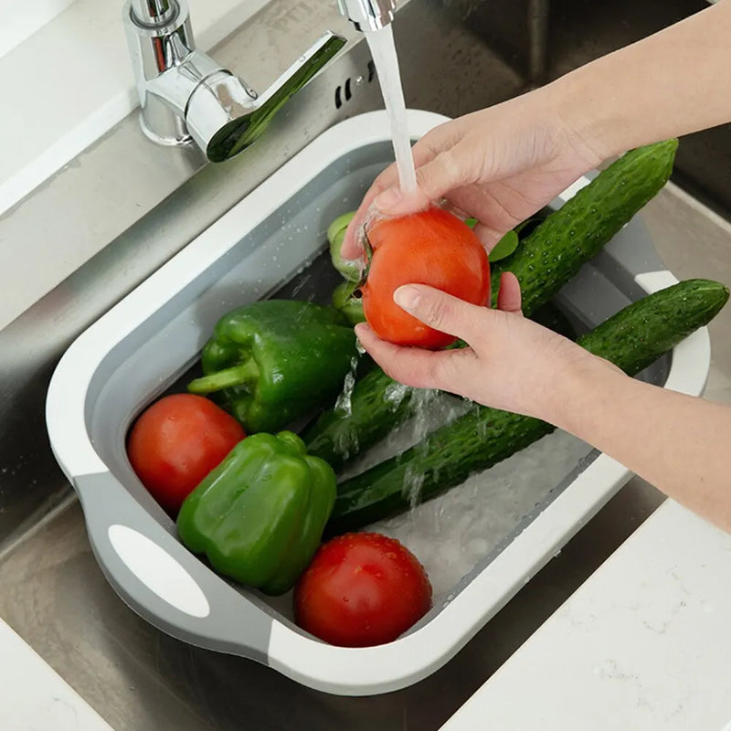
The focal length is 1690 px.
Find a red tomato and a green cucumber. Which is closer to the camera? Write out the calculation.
Red tomato: pixel (422, 264), depth ≈ 78.8 cm
Green cucumber: pixel (535, 279), depth ≈ 93.2 cm
Depths: 78.8 < 93.2
Closer to the camera: red tomato
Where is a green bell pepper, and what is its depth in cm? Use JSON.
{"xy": [277, 362], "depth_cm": 91.5}
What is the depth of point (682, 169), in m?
1.081
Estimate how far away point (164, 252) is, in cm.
93.3
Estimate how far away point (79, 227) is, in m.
0.893
